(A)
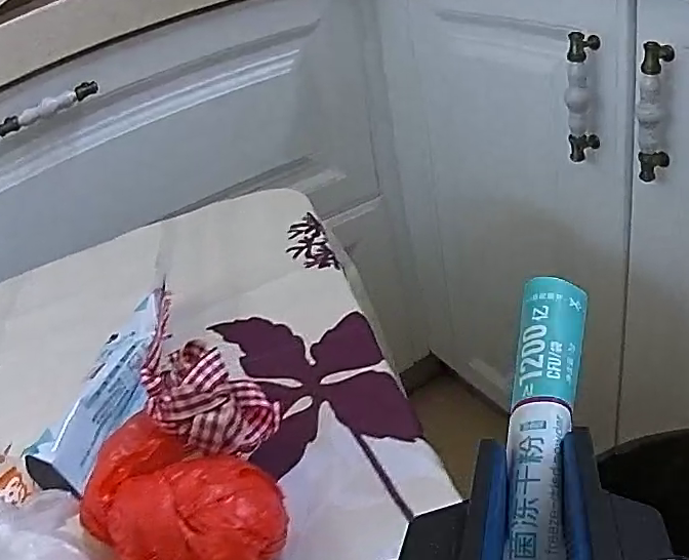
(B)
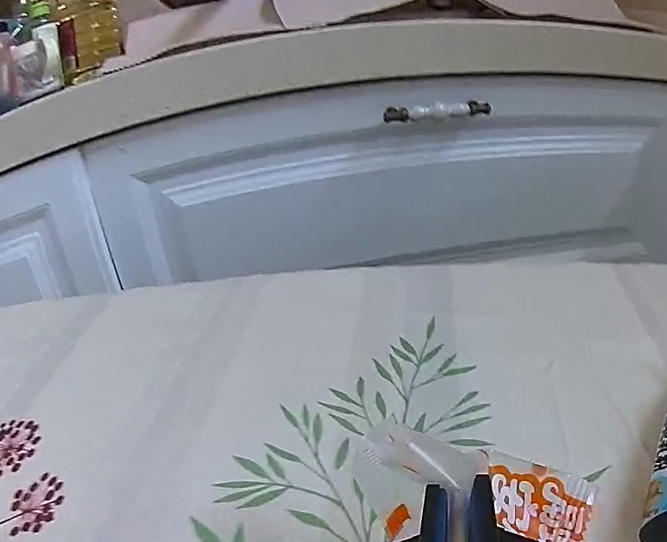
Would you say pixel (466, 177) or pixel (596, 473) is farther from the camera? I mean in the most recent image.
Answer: pixel (466, 177)
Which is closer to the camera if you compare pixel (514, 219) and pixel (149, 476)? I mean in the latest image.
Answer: pixel (149, 476)
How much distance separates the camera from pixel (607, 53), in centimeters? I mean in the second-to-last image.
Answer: 47.0 cm
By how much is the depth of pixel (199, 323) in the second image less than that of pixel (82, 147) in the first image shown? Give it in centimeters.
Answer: 29.1 cm
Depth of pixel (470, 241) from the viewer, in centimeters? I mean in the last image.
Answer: 64.8 cm
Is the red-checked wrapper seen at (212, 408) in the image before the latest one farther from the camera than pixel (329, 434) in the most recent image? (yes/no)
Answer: no
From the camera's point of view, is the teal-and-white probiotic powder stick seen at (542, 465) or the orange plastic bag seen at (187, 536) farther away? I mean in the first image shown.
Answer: the orange plastic bag
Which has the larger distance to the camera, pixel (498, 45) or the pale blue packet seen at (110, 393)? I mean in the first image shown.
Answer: pixel (498, 45)
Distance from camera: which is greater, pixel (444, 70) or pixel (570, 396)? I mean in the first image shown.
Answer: pixel (444, 70)
